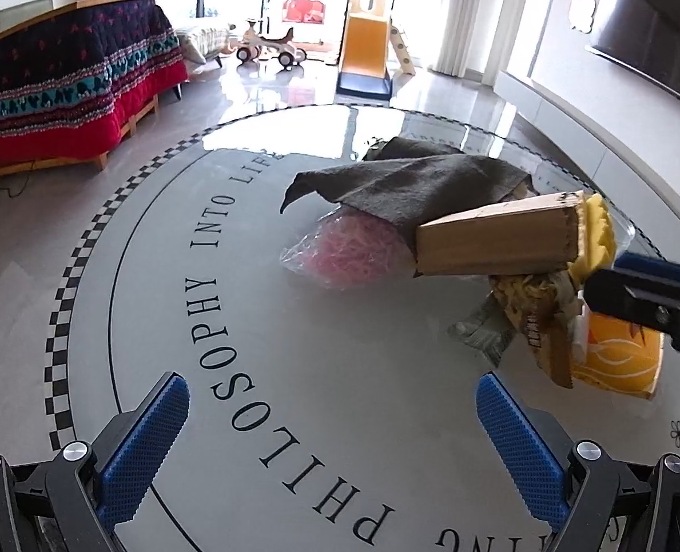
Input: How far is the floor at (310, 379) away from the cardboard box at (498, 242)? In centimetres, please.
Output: Approx. 13.3 centimetres
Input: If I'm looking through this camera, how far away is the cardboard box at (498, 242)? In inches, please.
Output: Approx. 7.0 inches
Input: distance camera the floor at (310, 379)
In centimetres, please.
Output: Approx. 20.3 centimetres
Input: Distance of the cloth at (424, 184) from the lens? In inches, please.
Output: Approx. 9.7 inches
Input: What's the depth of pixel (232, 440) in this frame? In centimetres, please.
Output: Approx. 16.9 centimetres
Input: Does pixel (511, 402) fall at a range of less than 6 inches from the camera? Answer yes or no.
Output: Yes
